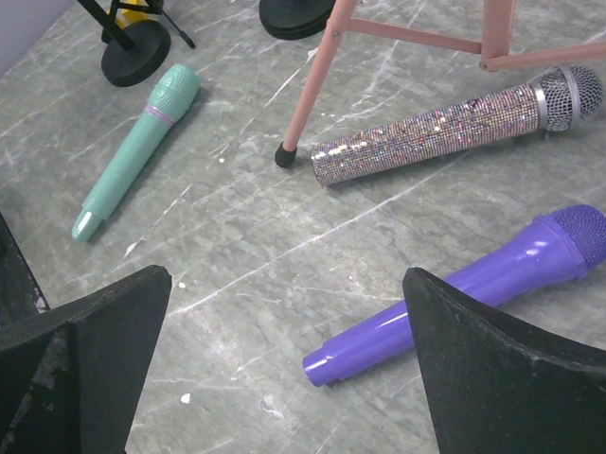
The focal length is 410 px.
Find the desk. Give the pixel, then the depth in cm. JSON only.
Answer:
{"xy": [270, 237], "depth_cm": 39.7}

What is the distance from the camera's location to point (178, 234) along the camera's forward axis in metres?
0.436

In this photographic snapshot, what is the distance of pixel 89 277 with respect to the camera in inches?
17.99

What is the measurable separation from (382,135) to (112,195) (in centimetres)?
30.9

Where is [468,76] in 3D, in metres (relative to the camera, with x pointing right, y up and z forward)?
(0.157, 0.143, 0.389)

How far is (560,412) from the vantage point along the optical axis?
6.1cm

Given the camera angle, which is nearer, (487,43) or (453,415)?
(453,415)

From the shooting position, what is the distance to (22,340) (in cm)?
7.8

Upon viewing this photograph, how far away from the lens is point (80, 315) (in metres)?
0.095

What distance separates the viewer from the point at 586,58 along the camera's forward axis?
256mm

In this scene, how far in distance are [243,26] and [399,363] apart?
0.448 m

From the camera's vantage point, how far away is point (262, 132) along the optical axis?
44.9cm

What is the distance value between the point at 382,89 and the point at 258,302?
24.5cm

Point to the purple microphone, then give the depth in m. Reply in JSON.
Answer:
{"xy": [496, 273], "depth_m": 0.282}

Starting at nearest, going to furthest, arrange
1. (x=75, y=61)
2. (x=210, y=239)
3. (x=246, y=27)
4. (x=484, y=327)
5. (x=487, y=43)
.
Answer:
(x=484, y=327) → (x=487, y=43) → (x=210, y=239) → (x=246, y=27) → (x=75, y=61)

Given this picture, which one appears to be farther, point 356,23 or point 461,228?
point 461,228

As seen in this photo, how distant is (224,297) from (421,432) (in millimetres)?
202

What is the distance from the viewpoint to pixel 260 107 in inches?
18.30

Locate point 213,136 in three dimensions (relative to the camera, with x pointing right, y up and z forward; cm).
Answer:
(-10.4, 10.4, 47.3)
